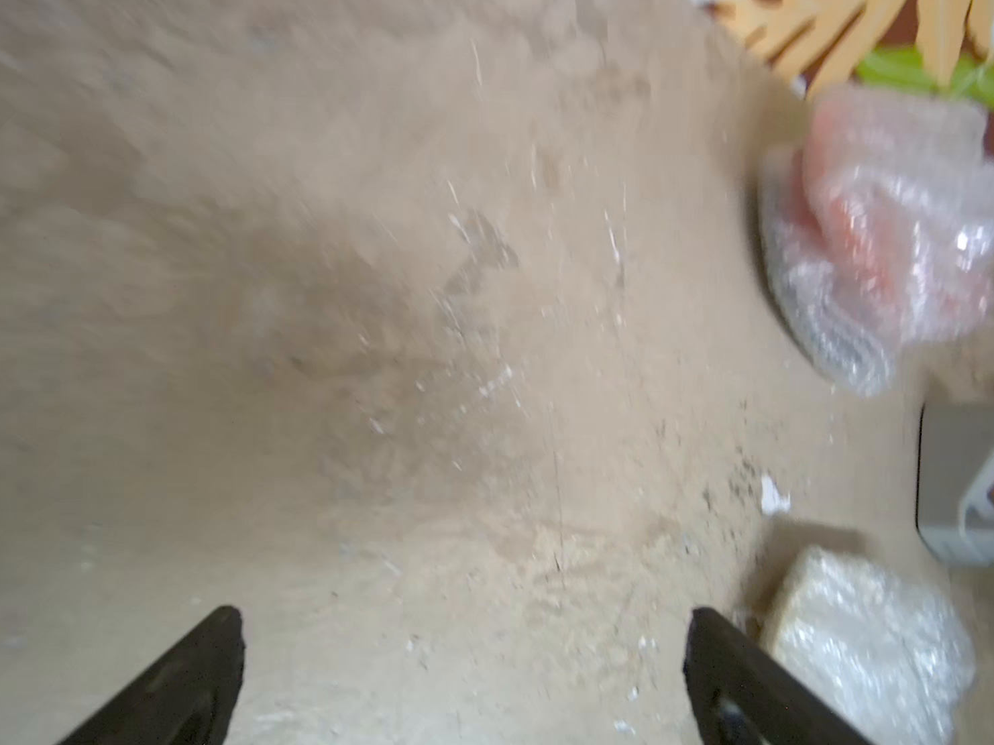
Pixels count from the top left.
Looking at the wrist camera feed, what's the up/down separation between the bubble wrap seen at 894,219 and the gripper's pointing line? (in centimetres) Count down as positive. Answer: -5.1
How far in front of the tool tip does the bubble wrap seen at 894,219 sit along the gripper's pointing direction, ignoring sideways offset? (in centimetres) Answer: 19.1
Could you tell me how far to the left or right the bubble wrap seen at 894,219 is from the fingers? (in centimetres) Use signs: + is right. Answer: 23.2
